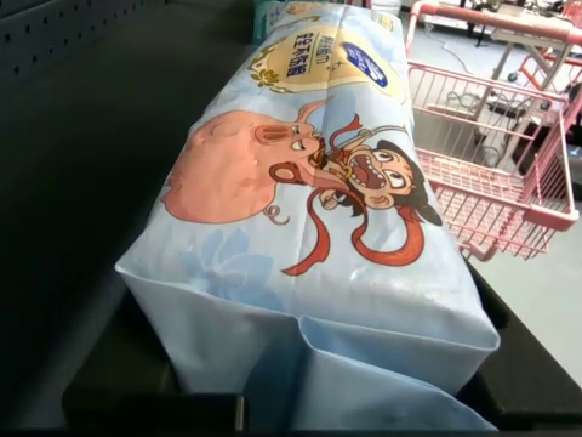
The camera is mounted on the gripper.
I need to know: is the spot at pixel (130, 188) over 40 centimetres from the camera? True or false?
False

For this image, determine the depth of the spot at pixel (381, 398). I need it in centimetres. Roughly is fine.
7 centimetres

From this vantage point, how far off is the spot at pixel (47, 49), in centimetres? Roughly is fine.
34 centimetres

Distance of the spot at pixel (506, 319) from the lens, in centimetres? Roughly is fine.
8 centimetres

